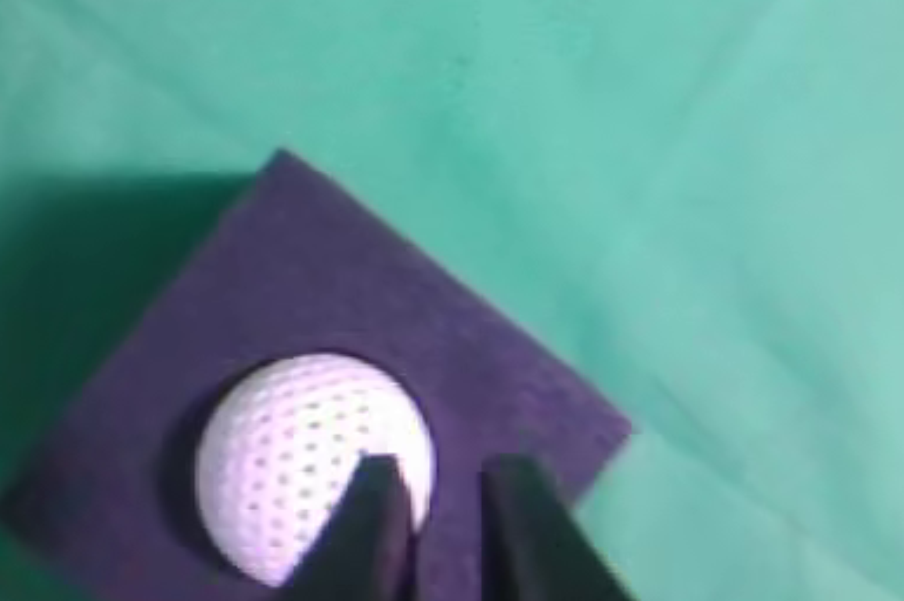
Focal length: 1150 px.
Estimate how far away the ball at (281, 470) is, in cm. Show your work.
True span ~ 4.1 cm
Endpoints: (197, 505), (421, 414)
Apparent span = sqrt((421 - 197)**2 + (505 - 414)**2) = 242 px
Distance from the camera = focal length * true span / apparent span = 1150 * 4.1 / 242 = 19.5 cm
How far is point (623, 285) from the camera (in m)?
0.290
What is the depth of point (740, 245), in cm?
29.0
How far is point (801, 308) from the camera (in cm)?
29.0
